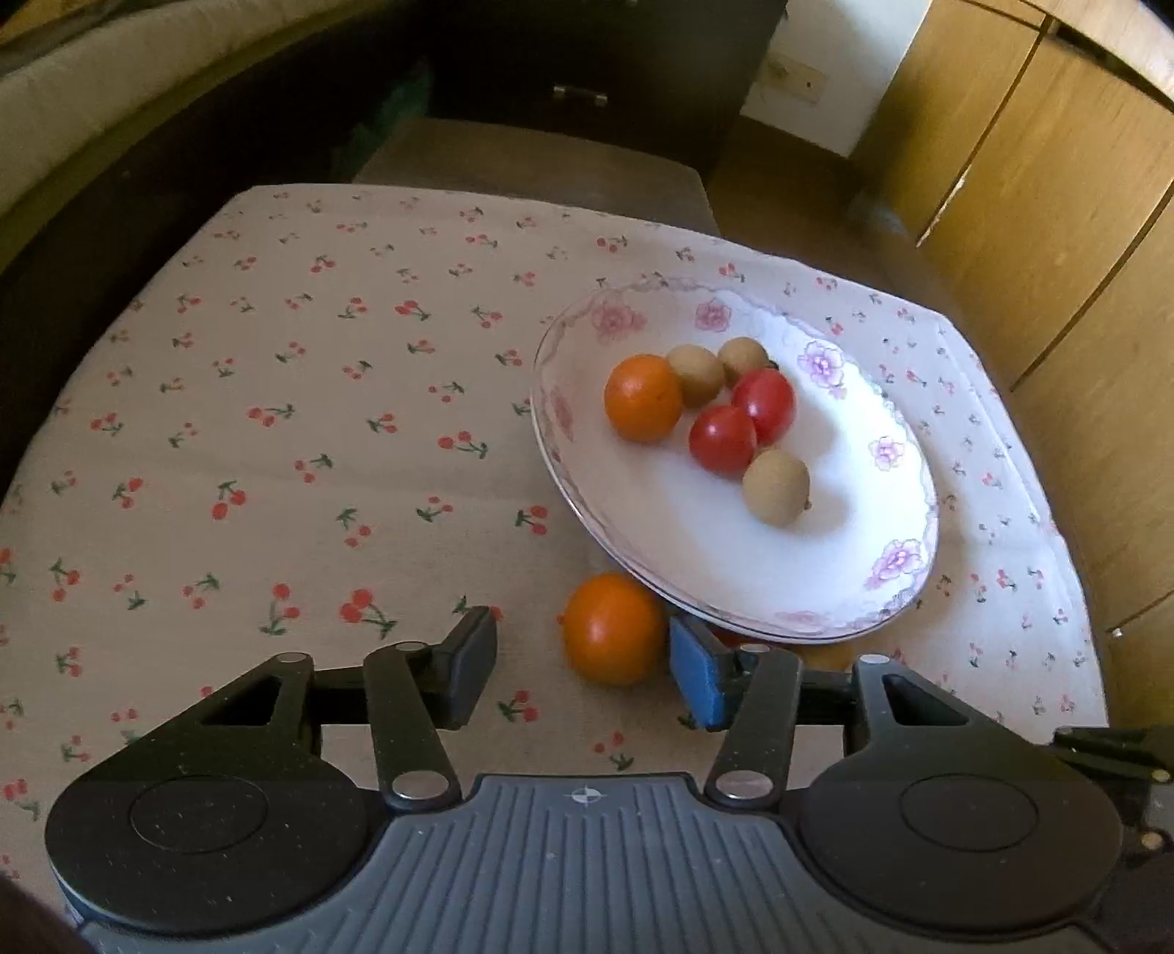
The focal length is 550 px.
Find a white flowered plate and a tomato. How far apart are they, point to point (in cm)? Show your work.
White flowered plate: at (853, 561), depth ≈ 21.0 cm
Tomato: at (723, 432), depth ≈ 20.8 cm
Gap in the image plane ≈ 7.8 cm
Depth gap = 21.0 - 20.8 = 0.2 cm
Straight-line distance = sqrt(gap in the image plane^2 + depth gap^2) = sqrt(7.8^2 + 0.2^2) = 7.8 cm
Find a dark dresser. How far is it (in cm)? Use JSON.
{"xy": [658, 78], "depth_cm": 71.6}
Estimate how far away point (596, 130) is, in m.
0.81
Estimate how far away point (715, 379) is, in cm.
23.1
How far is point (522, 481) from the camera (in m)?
0.21
